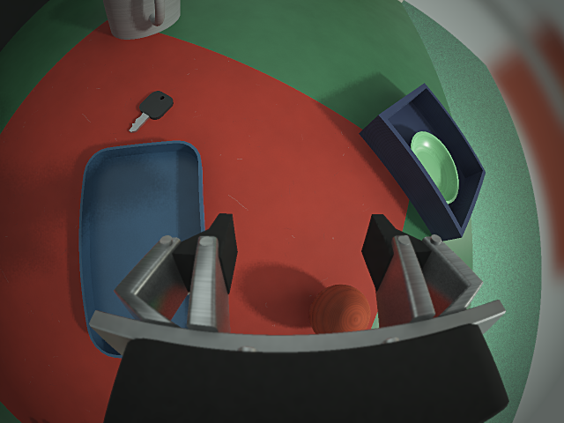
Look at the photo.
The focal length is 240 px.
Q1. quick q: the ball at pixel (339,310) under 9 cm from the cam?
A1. no

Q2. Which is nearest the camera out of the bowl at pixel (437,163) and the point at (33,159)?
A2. the point at (33,159)

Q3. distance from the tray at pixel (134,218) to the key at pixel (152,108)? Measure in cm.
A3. 9.4 cm

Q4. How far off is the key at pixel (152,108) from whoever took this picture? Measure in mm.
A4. 165 mm

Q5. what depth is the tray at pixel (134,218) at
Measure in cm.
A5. 14.4 cm

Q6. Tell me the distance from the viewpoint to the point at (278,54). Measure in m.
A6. 0.219 m

